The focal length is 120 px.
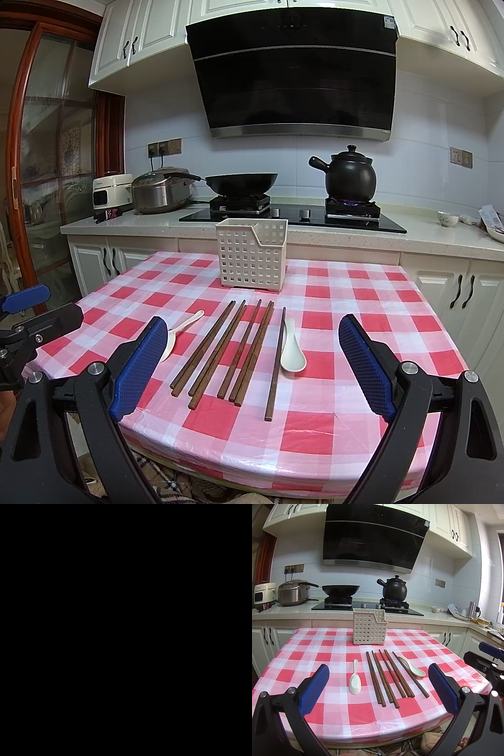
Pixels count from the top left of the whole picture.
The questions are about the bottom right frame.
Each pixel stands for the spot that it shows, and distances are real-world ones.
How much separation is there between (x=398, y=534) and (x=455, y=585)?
3.513 ft

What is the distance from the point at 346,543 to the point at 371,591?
56.6cm

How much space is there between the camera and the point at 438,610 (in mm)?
1125

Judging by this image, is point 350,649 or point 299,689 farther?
point 350,649

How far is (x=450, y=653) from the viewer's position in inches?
20.26

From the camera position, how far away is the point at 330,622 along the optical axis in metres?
0.663

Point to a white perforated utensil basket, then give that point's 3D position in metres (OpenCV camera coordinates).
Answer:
(370, 629), at (-0.034, -0.003, 0.503)

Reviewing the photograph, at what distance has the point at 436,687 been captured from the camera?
91 millimetres

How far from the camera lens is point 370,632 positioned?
0.508m

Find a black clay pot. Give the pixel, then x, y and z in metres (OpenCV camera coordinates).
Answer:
[395, 589], at (0.136, -0.322, 0.910)

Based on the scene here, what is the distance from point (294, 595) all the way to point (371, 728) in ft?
3.216

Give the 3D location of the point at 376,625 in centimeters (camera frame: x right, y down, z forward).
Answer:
(-0.8, -1.9, 50.5)

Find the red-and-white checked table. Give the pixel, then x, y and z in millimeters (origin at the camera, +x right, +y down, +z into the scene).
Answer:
(321, 653), at (-215, 89, 414)

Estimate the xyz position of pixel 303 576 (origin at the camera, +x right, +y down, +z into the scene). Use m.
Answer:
(-0.792, -0.568, 0.996)

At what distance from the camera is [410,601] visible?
136.3 cm

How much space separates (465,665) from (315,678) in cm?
56.1

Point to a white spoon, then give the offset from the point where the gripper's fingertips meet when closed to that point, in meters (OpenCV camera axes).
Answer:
[355,681], offset (-0.059, 0.097, 0.156)

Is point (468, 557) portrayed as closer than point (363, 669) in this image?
No

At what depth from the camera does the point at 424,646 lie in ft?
1.872

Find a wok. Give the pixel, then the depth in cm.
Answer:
(340, 590), 80.1 cm

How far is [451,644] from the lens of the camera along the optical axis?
97.8cm

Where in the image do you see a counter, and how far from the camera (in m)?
[282,612], 0.566 m

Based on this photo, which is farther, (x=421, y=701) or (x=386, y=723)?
(x=421, y=701)
